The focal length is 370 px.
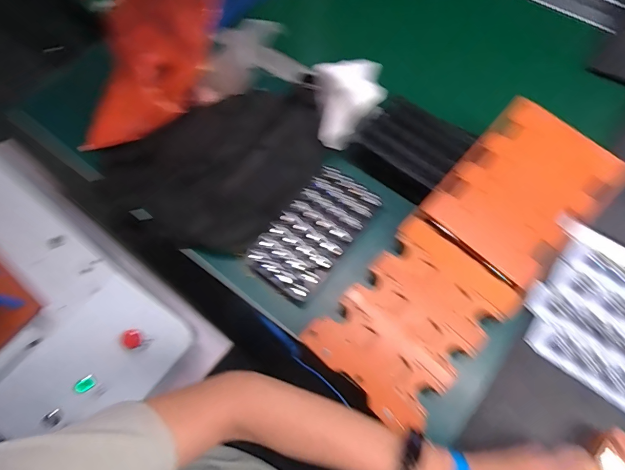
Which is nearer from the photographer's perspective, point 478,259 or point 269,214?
point 478,259

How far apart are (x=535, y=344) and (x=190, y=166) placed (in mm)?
538

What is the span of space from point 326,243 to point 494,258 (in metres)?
0.222

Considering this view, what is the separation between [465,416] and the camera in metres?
0.462

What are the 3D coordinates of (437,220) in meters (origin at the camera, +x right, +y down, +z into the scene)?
(0.170, -0.020, 0.502)

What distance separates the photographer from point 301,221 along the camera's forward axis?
0.522 meters

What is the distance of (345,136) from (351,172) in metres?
0.055

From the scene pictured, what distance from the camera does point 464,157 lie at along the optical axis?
0.516m

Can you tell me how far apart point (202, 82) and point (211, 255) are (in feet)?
0.909

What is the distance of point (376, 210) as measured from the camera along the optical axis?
20.93 inches

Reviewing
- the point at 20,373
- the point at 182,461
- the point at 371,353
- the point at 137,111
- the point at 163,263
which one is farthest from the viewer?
the point at 163,263

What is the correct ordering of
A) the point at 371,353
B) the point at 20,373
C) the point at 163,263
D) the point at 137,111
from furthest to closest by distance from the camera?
1. the point at 163,263
2. the point at 137,111
3. the point at 20,373
4. the point at 371,353

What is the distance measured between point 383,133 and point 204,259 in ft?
1.060

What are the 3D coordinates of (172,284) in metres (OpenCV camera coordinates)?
(-0.272, 0.095, 0.718)

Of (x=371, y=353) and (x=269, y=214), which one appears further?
(x=269, y=214)

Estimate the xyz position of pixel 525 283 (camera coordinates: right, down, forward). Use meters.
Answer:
(0.273, 0.062, 0.472)

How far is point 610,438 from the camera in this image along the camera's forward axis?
408 millimetres

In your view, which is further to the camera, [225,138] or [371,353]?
[225,138]

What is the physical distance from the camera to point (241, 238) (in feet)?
1.783

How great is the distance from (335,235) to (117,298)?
1.113 feet

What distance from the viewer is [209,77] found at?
0.586 m

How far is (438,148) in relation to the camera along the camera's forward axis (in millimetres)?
527

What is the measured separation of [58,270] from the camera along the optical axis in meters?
0.554
